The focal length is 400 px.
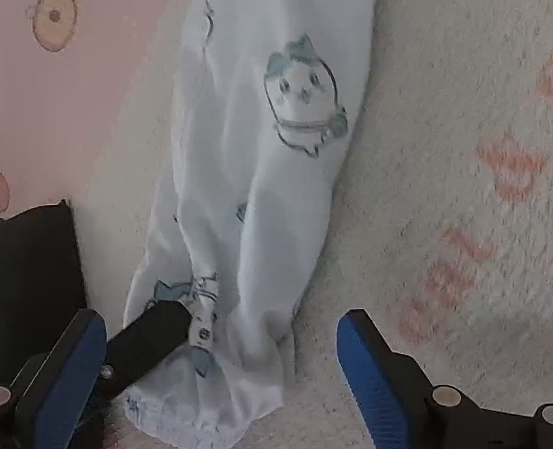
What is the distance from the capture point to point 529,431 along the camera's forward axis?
0.234 ft

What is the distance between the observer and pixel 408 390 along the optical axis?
0.277 ft

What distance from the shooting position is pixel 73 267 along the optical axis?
0.321m

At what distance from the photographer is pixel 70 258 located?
0.322m
